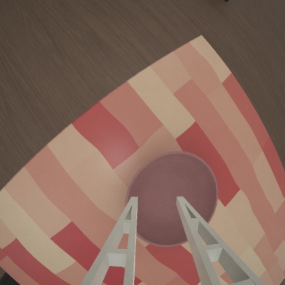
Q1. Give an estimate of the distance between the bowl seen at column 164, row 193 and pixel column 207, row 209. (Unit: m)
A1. about 0.069 meters

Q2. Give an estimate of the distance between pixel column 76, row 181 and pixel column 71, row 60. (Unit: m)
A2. about 0.826 meters

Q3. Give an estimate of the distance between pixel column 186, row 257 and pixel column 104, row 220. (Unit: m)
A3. about 0.160 meters

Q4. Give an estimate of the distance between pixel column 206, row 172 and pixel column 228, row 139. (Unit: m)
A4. about 0.091 meters

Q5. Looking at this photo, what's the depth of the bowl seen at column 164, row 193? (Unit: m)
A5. about 0.248 meters

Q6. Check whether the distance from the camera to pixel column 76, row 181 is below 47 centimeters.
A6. yep

